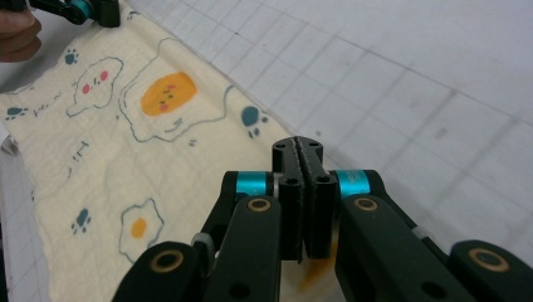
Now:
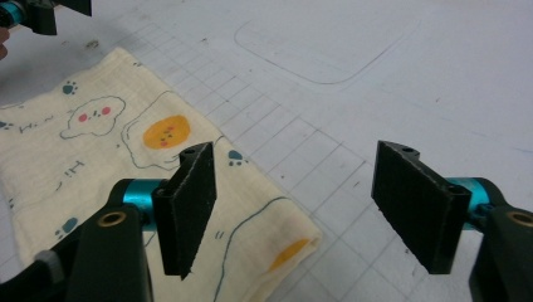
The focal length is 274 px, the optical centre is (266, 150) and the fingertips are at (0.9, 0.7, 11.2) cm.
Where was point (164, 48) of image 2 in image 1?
out of view
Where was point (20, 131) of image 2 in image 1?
[35, 115]
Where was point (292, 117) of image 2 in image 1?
[326, 39]
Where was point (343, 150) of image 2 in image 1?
[414, 77]
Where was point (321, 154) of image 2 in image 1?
[376, 89]
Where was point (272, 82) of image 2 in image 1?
out of view
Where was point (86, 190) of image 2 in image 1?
[93, 175]
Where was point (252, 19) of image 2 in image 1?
out of view
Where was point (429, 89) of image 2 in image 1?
out of view
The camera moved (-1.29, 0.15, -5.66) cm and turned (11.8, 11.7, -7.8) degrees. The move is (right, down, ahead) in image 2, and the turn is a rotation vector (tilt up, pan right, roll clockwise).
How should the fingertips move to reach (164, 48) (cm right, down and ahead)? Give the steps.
In image 1: out of view, so can't triangulate
Depth ~ 29.5 cm
Right of the camera ~ -11.1 cm
Down from the camera ~ -11.1 cm
Offset = (right, down, depth) - fingertips = (-11.1, -11.1, 29.5) - (0.9, 0.7, 11.2) = (-12.0, -11.8, 18.3) cm
Between the fingers? no
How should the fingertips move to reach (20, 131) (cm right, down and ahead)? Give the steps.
In image 1: (35, 115)
Lens distortion: small
Corrected for the turn = (35, 115) rotated by (-11.8, -11.7, 7.8) degrees = (-71, 128)
Parallax in x = -71 - 20 = -91 px
Pixels from centre = -71 - 266 = -337 px
Depth = (focal length * move right - pixels from centre * move ahead) / parallax = (274 * (-1.29) - (-337) * (-5.66)) / (-91) = (-353.46 - 1907.42) / (-91) = -2260.88 / (-91) = 24.8 cm
Right of the camera = (x - centre x) * depth / focal length = (20 - 266) * 24.8 / 274 = -22.3 cm
Down from the camera = (y - centre y) * depth / focal length = (131 - 150) * 24.8 / 274 = -1.7 cm
Offset = (right, down, depth) - fingertips = (-22.3, -1.7, 24.8) - (0.9, 0.7, 11.2) = (-23.2, -2.4, 13.6) cm
Between the fingers? no
